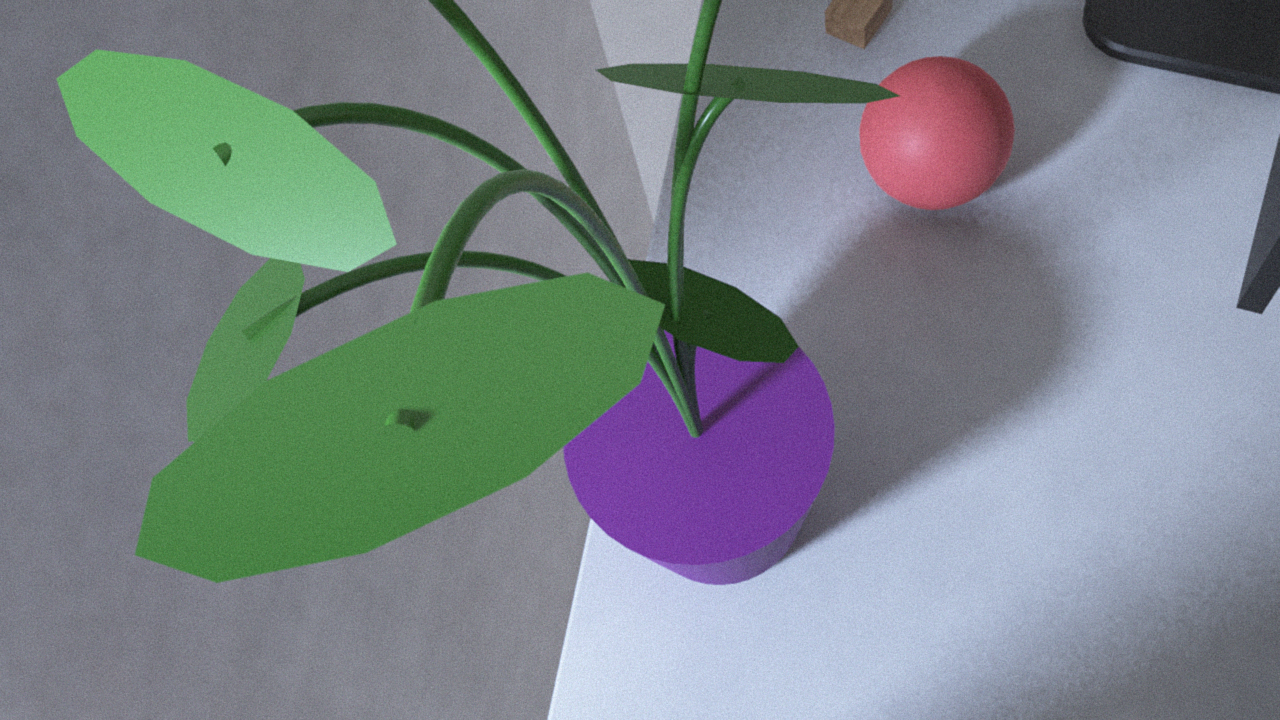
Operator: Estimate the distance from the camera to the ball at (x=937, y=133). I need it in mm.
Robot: 540 mm
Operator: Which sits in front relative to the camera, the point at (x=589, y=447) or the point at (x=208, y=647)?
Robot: the point at (x=589, y=447)
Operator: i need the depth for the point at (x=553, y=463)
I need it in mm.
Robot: 1227 mm
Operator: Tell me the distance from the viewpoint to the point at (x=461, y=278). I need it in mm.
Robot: 932 mm
